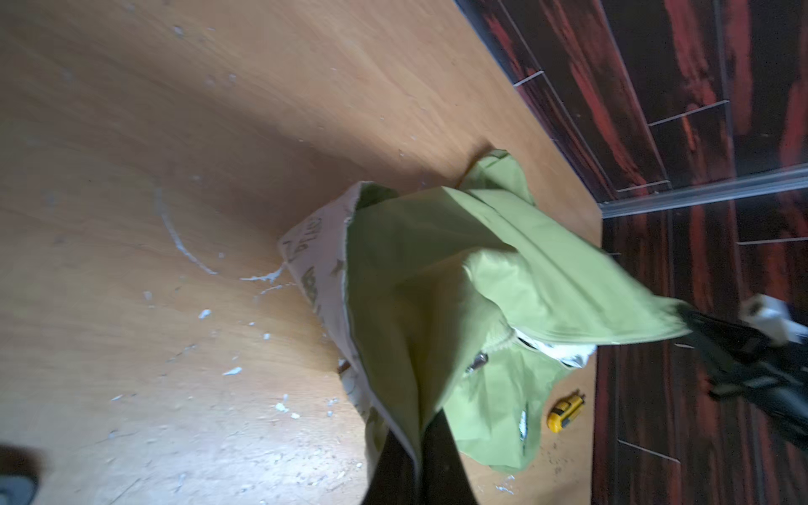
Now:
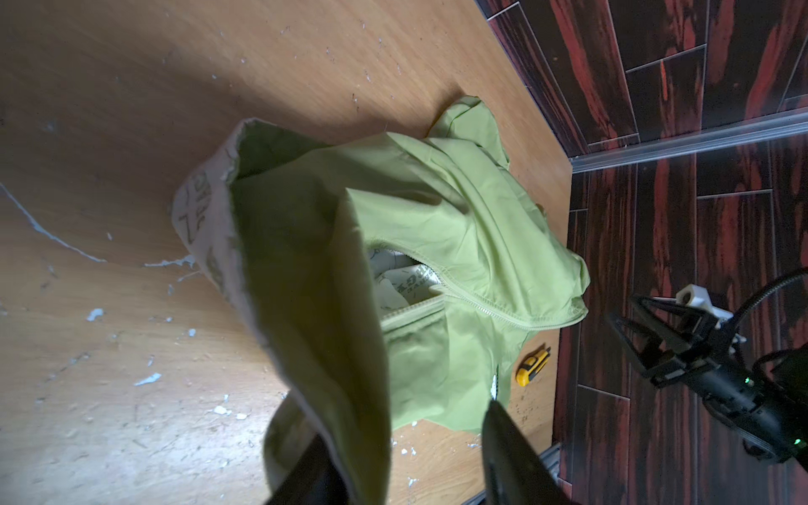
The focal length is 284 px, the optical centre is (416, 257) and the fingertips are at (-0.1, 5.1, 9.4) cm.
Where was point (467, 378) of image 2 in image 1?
[496, 410]
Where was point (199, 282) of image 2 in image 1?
[276, 295]
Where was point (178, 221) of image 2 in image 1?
[282, 245]
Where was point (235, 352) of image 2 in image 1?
[296, 357]
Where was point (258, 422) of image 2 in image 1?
[308, 424]
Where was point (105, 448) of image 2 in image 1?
[197, 424]
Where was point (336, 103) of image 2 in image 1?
[387, 158]
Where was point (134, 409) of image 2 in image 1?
[220, 394]
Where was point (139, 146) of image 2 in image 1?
[249, 190]
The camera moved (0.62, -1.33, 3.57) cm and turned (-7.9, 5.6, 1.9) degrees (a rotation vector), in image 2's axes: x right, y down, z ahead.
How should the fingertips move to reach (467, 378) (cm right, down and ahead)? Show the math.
Same point in image 1: (496, 410)
Lens distortion: small, but non-square pixels can throw off triangulation
Depth by eye ≈ 34.0 cm
Right of the camera ≈ 6.1 cm
Down from the camera ≈ 13.6 cm
From the fingertips = (right, down, depth) - fingertips = (6.1, 13.6, 34.0) - (-0.1, 5.1, 9.4) = (6.2, 8.5, 24.6) cm
Between the fingers? no
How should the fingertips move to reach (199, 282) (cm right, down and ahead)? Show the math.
Same point in image 1: (276, 295)
Lens distortion: small
Corrected for the turn = (276, 295) rotated by (7.9, -5.6, -1.9) degrees = (242, 262)
Disparity in x = 242 - 199 = 43 px
Pixels from centre = 242 - 416 = -174 px
Depth = (focal length × move right - pixels from centre × move ahead) / disparity = (284 × 0.62 - (-174) × 3.57) / 43 = (176.08 - (-621.18)) / 43 = 797.26 / 43 = 18.5 cm
Right of the camera = (x - centre x) × depth / focal length = (199 - 416) × 18.5 / 284 = -14.1 cm
Down from the camera = (y - centre y) × depth / focal length = (282 - 257) × 18.5 / 284 = 1.6 cm
From the fingertips = (right, down, depth) - fingertips = (-14.1, 1.6, 18.5) - (-0.1, 5.1, 9.4) = (-14.0, -3.5, 9.1) cm
Between the fingers? no
